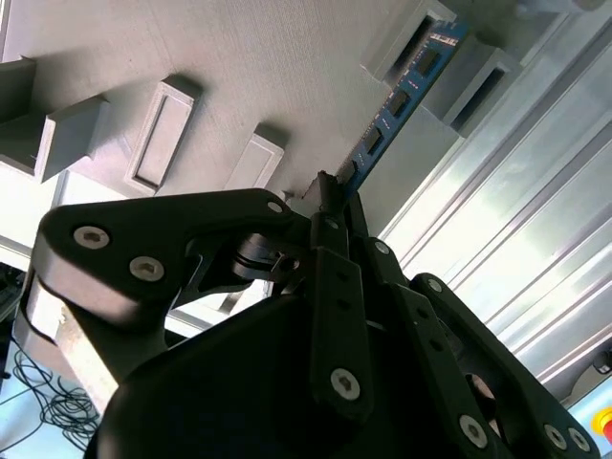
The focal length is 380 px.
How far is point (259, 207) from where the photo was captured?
0.11 metres

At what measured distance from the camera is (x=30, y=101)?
185 mm

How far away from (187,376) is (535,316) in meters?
0.27

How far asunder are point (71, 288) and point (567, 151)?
0.747 ft

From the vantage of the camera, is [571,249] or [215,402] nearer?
[215,402]

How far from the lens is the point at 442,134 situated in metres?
0.19

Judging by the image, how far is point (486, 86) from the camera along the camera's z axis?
0.514 ft

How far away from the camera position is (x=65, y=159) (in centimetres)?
17.6

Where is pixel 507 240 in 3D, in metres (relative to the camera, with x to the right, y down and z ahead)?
(0.122, 0.008, 0.226)

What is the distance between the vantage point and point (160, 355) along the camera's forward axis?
0.215 ft

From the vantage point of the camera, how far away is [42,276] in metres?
0.07

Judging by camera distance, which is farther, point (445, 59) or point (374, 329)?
point (445, 59)

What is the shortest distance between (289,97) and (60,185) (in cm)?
14.4

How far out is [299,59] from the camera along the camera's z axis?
0.565 feet

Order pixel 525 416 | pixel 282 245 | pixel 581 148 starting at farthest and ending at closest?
pixel 581 148
pixel 282 245
pixel 525 416

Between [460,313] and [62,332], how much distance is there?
4.03 inches

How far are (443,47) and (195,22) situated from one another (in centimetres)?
10.6

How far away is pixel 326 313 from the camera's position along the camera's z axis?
8.0 cm

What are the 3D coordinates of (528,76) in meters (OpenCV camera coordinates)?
(0.107, -0.071, 0.179)

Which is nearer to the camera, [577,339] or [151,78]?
[151,78]

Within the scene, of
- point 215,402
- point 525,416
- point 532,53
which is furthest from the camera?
point 532,53

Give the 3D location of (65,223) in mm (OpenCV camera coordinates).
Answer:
(-48, -1, 76)

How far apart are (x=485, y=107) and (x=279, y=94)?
91 mm
